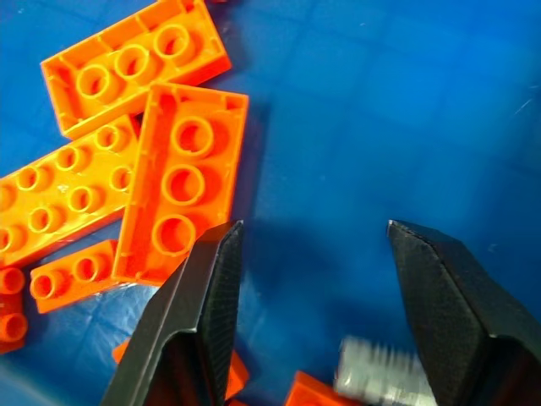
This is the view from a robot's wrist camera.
distance from camera to the point at (388, 80)? Roughly is fine.
roughly 0.11 m
distance from camera to the point at (163, 216)? Roughly is fine.
roughly 0.10 m
distance from camera to the point at (262, 244)? Roughly is fine.
roughly 0.11 m
distance from camera to the point at (281, 198)? Roughly is fine.
roughly 0.11 m
distance from camera to the point at (104, 87)? Roughly is fine.
roughly 0.11 m
distance from camera to the point at (196, 172)? Roughly is fine.
roughly 0.10 m
In this picture, how far from the camera is the point at (25, 277)? Roughly is fine.
roughly 0.12 m
